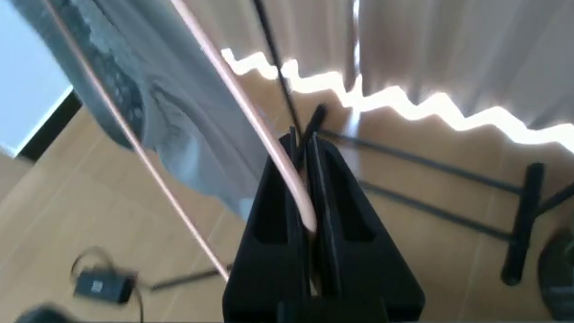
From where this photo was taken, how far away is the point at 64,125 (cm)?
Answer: 147.9 cm
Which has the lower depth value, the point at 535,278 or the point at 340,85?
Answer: The point at 535,278
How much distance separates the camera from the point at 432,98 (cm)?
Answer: 108.4 cm
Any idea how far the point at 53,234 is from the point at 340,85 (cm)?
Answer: 131.4 cm
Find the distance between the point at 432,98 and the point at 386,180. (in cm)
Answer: 33.7 cm
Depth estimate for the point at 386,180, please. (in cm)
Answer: 102.9 cm
